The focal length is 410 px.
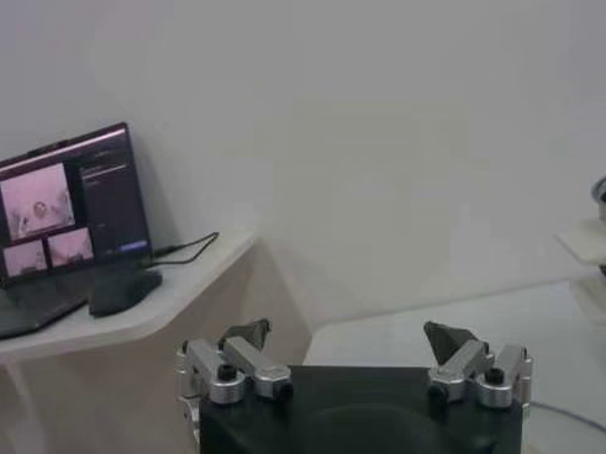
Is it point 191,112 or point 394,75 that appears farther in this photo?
point 191,112

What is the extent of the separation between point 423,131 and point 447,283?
0.865 ft

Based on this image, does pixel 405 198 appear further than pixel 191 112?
No

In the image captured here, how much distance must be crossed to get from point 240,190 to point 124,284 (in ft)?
0.950

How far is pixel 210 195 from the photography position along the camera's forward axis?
30.45 inches

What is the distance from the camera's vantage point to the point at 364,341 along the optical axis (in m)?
0.670

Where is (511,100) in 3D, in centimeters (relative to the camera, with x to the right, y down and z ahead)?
(32.4, -19.6, 60.4)

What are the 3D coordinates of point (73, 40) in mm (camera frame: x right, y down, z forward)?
(-417, -341, 771)

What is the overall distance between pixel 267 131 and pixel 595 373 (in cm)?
58.9

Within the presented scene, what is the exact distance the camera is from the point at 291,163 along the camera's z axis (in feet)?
2.359

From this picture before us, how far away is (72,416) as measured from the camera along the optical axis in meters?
0.987

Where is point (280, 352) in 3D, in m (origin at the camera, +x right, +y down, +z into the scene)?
(-0.042, 0.248, 0.811)

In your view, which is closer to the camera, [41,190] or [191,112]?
[191,112]

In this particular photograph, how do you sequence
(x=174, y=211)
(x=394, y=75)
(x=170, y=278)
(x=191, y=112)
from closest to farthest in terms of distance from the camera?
(x=170, y=278) < (x=394, y=75) < (x=191, y=112) < (x=174, y=211)

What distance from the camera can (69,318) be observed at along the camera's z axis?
542 mm

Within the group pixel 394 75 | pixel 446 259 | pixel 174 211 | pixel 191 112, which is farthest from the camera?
pixel 174 211

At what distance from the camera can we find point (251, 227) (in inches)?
30.22

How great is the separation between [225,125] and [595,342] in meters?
0.653

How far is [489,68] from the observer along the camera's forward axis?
1.977 feet

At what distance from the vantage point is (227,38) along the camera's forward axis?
2.288 ft

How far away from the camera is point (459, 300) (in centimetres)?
68.9

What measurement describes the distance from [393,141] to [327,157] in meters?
0.114

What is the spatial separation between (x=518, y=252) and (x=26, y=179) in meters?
0.921
